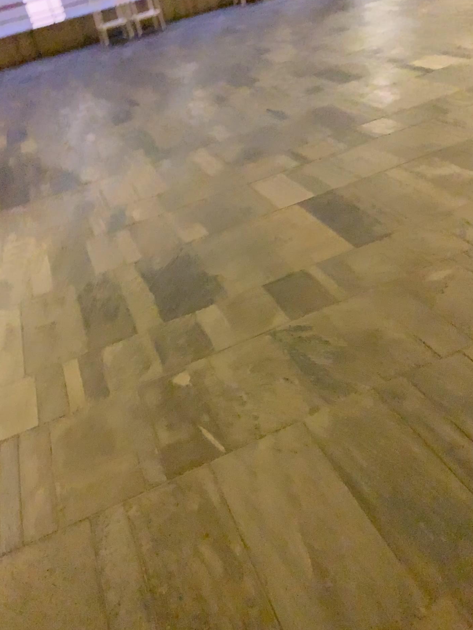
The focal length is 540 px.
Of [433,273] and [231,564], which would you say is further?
[433,273]

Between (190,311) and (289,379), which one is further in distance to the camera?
(190,311)

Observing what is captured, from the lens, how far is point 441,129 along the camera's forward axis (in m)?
3.26

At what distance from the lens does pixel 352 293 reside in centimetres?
208

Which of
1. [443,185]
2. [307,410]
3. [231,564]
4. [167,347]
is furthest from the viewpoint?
[443,185]

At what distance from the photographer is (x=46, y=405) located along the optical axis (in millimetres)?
1930

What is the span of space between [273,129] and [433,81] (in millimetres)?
1326

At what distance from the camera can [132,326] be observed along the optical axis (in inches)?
86.8

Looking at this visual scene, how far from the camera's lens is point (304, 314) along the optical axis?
2042 mm

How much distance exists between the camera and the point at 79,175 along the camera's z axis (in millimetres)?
3945

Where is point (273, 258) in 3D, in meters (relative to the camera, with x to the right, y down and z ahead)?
(0.17, -0.26, 2.42)

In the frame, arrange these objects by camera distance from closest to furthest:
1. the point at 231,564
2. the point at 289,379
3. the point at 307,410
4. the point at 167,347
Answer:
the point at 231,564
the point at 307,410
the point at 289,379
the point at 167,347

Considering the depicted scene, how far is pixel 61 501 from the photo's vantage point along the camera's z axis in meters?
1.56

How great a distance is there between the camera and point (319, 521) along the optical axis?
1.34 metres

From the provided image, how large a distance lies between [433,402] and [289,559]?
62cm

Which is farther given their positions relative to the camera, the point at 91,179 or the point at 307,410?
the point at 91,179

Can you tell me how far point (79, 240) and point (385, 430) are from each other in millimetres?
2109

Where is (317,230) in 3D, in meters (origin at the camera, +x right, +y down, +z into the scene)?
(0.38, -0.40, 2.55)

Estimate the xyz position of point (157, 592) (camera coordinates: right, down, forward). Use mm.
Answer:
(-186, 656, 1278)

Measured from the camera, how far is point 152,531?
1.42m

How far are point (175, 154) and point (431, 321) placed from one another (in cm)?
260

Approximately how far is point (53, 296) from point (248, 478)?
1487mm

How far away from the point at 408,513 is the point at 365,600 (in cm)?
24
